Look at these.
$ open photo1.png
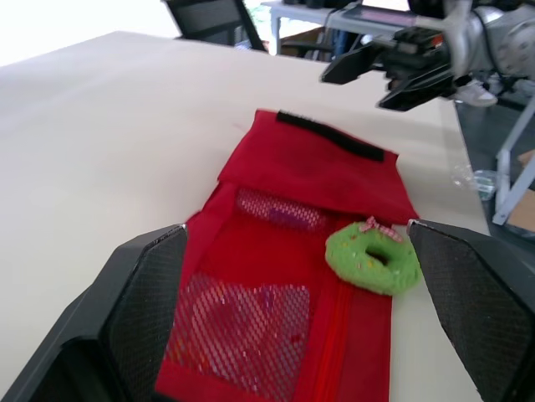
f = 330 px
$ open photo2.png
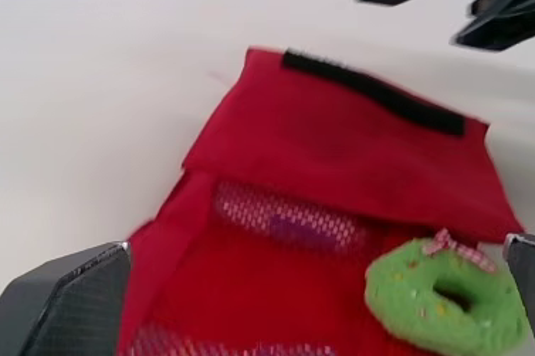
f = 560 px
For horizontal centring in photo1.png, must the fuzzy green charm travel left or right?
left

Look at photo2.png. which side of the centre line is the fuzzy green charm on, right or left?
right

